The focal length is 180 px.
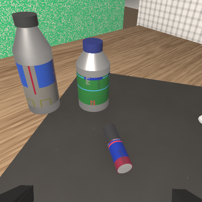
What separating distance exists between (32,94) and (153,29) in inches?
24.32

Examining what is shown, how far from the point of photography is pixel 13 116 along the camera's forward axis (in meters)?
0.311

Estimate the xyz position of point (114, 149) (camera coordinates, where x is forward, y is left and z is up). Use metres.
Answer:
(0.233, -0.017, -0.062)

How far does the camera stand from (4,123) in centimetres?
29.9

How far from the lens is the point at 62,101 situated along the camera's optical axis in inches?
13.50

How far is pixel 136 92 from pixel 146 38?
1.171 feet

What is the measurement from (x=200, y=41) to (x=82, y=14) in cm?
44.3

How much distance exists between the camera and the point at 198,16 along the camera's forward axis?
1.935 feet

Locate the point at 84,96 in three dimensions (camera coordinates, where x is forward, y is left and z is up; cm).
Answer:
(30.5, 2.7, 0.7)

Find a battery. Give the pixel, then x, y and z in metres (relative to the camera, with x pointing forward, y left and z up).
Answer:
(117, 149), at (0.232, -0.021, -0.061)

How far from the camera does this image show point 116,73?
433mm

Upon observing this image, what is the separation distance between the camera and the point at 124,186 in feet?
0.702

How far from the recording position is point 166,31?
2.289ft

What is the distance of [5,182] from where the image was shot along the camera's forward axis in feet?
0.721

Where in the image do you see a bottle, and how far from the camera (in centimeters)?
[93, 76], 27.7 centimeters

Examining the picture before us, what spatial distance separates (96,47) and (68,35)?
19.26 inches

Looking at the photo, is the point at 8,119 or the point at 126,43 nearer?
the point at 8,119
